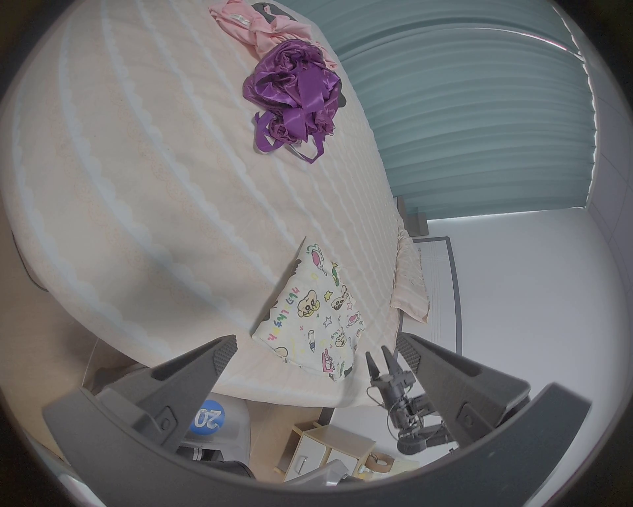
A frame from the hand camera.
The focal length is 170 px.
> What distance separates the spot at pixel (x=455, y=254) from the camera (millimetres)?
1259 mm.
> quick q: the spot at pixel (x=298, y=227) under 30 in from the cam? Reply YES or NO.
YES.
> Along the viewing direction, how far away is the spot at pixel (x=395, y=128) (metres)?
1.124 m.
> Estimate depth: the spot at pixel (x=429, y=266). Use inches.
52.0 in.
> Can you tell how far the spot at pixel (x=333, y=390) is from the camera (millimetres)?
372 mm.
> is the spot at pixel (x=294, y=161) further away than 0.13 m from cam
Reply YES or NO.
YES.
